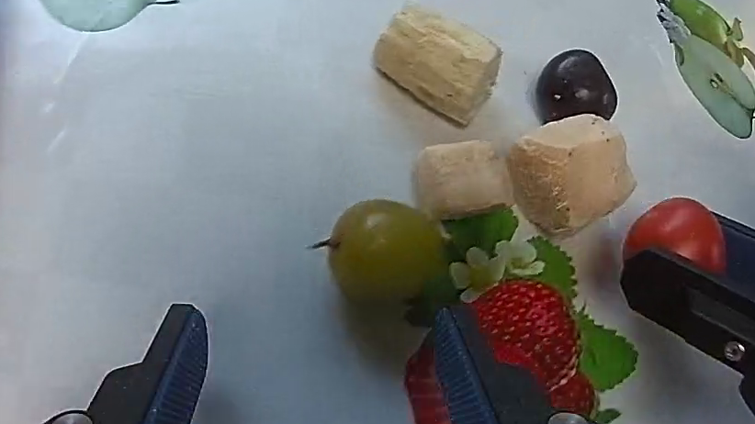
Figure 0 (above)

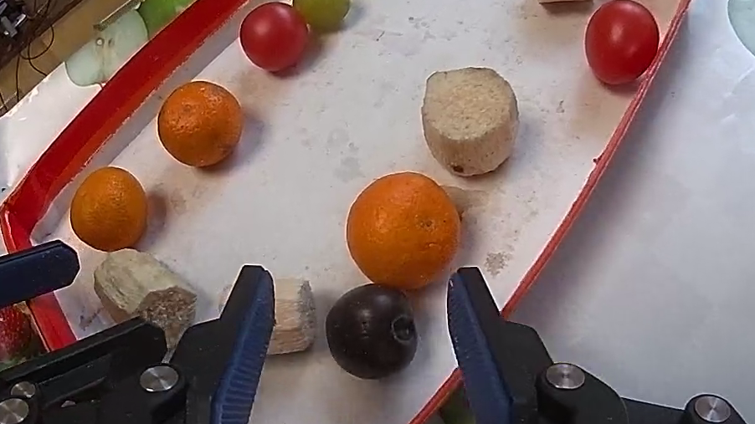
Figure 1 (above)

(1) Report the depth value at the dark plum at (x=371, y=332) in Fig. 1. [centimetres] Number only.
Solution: 13.5
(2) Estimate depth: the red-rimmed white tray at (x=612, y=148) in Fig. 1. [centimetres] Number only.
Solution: 14.4
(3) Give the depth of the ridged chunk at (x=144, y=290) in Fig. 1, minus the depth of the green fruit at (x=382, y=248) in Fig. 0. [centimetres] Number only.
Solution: 2.9
